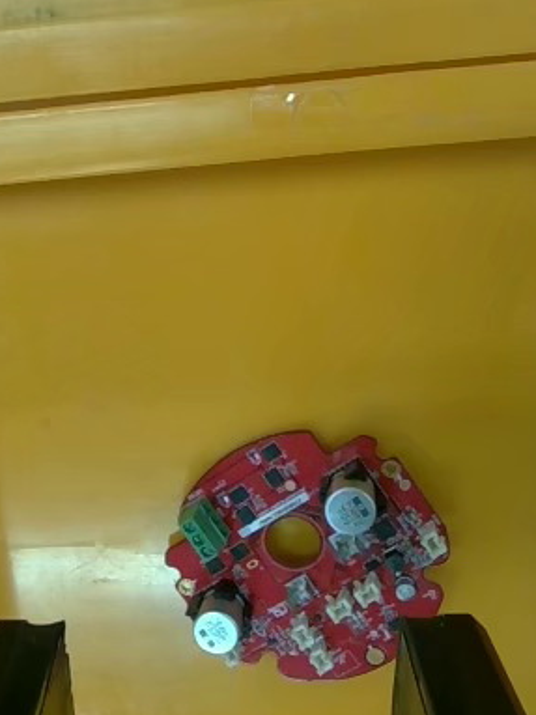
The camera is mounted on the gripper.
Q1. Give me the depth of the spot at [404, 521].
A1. approx. 24.5 centimetres

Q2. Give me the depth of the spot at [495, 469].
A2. approx. 25.1 centimetres

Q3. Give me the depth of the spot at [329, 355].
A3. approx. 23.6 centimetres

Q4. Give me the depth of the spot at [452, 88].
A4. approx. 14.4 centimetres

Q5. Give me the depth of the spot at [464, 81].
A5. approx. 14.4 centimetres

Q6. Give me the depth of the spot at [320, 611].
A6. approx. 25.8 centimetres

